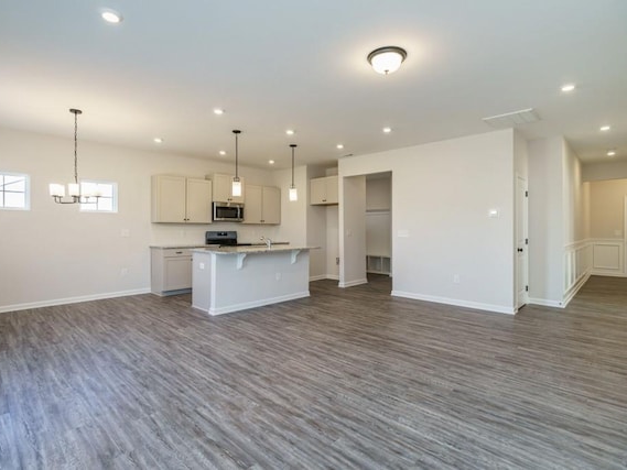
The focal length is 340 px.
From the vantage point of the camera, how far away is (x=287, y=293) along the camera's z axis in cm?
596

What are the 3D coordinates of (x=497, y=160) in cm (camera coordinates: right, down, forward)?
(278, -113, 512)

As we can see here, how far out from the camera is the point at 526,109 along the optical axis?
4185 mm

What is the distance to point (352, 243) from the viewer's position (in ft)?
24.7

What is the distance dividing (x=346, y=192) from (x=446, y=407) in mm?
5374

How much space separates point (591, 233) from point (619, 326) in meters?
6.07

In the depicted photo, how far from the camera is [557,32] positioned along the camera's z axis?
2556 mm

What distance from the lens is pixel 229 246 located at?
7.69 meters

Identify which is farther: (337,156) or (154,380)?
(337,156)

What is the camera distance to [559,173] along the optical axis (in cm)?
548

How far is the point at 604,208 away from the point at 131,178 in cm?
1143

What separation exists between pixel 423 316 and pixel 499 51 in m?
3.39

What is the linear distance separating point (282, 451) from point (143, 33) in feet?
10.1

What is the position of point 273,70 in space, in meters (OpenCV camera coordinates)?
(-0.37, -1.55, 3.24)

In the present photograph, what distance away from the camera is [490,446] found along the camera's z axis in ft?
6.52

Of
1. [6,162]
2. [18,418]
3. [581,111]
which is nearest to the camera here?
[18,418]

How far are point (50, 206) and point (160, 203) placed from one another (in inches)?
65.6

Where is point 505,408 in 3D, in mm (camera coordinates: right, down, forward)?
(1354, 1229, 2392)

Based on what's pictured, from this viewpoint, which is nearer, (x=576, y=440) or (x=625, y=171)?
(x=576, y=440)

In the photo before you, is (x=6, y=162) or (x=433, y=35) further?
(x=6, y=162)

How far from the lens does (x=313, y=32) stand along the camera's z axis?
103 inches

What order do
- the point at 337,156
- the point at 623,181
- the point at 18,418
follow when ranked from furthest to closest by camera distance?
the point at 623,181 → the point at 337,156 → the point at 18,418

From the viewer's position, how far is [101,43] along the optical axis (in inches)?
109
